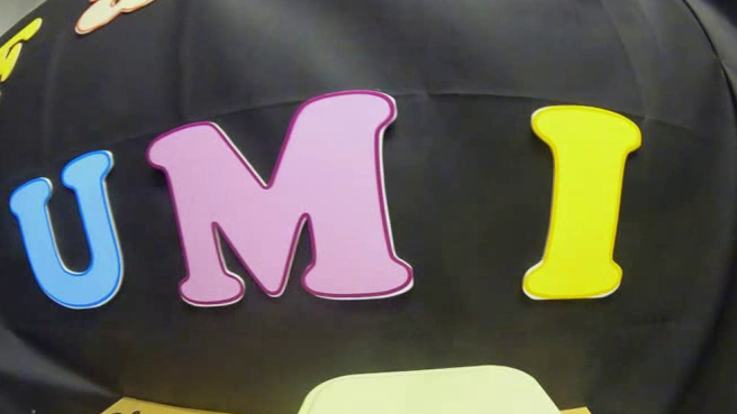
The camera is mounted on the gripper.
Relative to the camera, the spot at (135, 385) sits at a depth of 22 in.
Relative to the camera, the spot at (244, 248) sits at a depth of 19 in.
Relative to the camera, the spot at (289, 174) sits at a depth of 18 in.
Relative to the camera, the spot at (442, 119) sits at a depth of 17 in.
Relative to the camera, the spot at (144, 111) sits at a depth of 18 in.
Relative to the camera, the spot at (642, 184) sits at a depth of 16 in.
